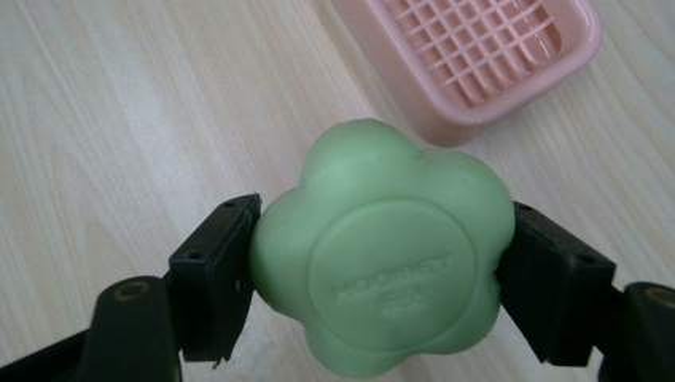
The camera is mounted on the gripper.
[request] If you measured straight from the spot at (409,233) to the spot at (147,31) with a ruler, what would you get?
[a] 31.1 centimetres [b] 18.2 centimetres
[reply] [b] 18.2 centimetres
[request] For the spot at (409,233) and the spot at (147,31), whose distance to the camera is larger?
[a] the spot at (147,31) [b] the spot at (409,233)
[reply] [a] the spot at (147,31)
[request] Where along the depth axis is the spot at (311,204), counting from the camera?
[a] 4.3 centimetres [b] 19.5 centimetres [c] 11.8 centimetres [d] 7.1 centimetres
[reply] [d] 7.1 centimetres
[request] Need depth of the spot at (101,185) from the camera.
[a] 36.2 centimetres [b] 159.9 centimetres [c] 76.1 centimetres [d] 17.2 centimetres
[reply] [d] 17.2 centimetres
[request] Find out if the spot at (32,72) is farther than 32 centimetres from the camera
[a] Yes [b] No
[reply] [b] No
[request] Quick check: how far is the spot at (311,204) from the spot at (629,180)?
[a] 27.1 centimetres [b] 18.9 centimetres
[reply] [b] 18.9 centimetres
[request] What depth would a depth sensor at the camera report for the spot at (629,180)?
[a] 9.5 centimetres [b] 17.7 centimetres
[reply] [b] 17.7 centimetres
